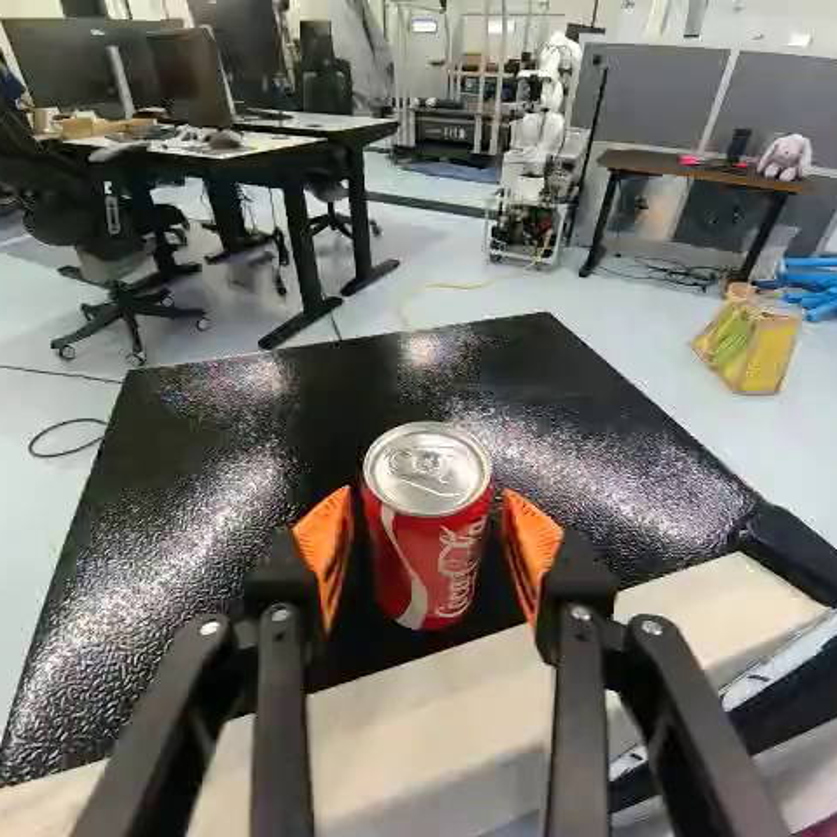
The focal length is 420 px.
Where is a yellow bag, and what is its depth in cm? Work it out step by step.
Pixel: (748, 344)
Edges: (710, 322), (789, 363)
Apparent size = √((789 − 710)² + (363 − 322)²) = 89 px
True size ≈ 38.7 cm
Distance = focal length × true size / apparent size = 420 × 38.7 / 89 = 182.6 cm
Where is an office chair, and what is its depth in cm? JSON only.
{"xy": [115, 262], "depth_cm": 164.2}
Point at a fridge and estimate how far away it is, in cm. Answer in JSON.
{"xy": [201, 522], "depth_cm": 27.4}
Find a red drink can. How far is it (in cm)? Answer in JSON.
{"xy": [428, 544], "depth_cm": 17.2}
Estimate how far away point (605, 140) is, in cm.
271.6
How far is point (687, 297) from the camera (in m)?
2.53
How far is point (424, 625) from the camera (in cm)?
22.2
